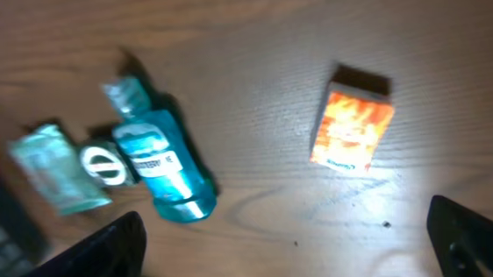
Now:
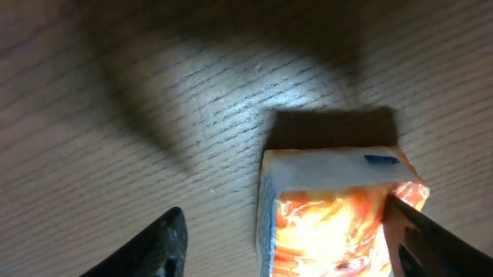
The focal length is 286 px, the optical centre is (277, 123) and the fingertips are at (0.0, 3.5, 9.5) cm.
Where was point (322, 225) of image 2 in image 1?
[344, 108]
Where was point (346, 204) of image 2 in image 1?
[355, 102]
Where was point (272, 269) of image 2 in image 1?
[320, 128]
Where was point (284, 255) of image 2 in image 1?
[325, 120]
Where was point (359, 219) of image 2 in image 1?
[360, 112]
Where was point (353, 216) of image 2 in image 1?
[357, 109]
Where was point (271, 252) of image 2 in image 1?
[322, 119]
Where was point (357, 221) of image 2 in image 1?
[359, 113]
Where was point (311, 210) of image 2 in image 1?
[341, 100]
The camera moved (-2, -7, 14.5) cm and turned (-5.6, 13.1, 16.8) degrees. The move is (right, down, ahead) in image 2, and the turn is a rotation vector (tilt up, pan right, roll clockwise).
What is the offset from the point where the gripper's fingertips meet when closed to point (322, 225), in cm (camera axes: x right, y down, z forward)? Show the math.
In image 1: (344, 108)
Lens distortion: small
Without the rotation = (344, 108) rotated by (5.6, -13.1, -16.8) degrees = (268, 72)
Disparity in y = 72 - 225 = -153 px
Pixels from centre = 72 - 123 = -51 px
Depth = (focal length * move down - pixels from centre * move ahead) / disparity = (286 * (-7) - (-51) * 14.5) / (-153) = (-2002 - (-739.5)) / (-153) = -1262.5 / (-153) = 8.3 cm
Right of the camera = (x - centre x) * depth / focal length = (322 - 277) * 8.3 / 286 = 1.3 cm
Down from the camera = (y - centre y) * depth / focal length = (225 - 123) * 8.3 / 286 = 3.0 cm
From the fingertips = (right, down, depth) - fingertips = (1.3, 3.0, 8.3) - (0.0, 3.5, 9.5) = (1.3, -0.5, -1.2) cm
Would closing now pinch that exact spot? maybe
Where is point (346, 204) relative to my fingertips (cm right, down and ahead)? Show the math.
In image 1: (355, 102)
Lens distortion: small
Without the rotation = (355, 102) rotated by (5.6, -13.1, -16.8) degrees = (276, 63)
Disparity in y = 63 - 204 = -141 px
Pixels from centre = 63 - 123 = -60 px
Depth = (focal length * move down - pixels from centre * move ahead) / disparity = (286 * (-7) - (-60) * 14.5) / (-141) = (-2002 - (-870)) / (-141) = -1132 / (-141) = 8.0 cm
Right of the camera = (x - centre x) * depth / focal length = (346 - 277) * 8.0 / 286 = 1.9 cm
Down from the camera = (y - centre y) * depth / focal length = (204 - 123) * 8.0 / 286 = 2.3 cm
From the fingertips = (right, down, depth) - fingertips = (1.9, 2.3, 8.0) - (0.0, 3.5, 9.5) = (1.9, -1.2, -1.5) cm
Would closing now pinch that exact spot? maybe
